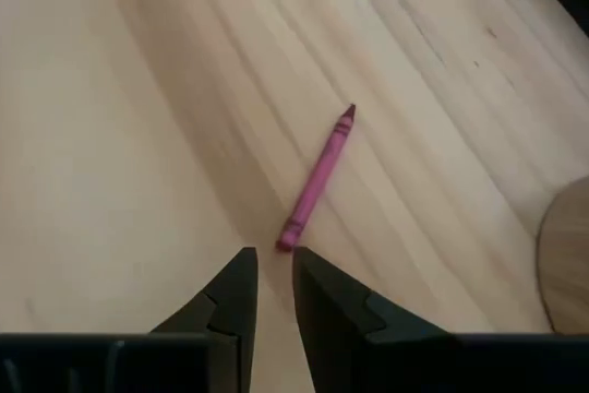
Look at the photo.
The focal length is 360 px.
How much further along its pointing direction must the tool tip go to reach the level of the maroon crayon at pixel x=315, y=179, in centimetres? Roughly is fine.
Around 8cm.
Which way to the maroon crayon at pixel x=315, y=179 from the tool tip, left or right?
Right.
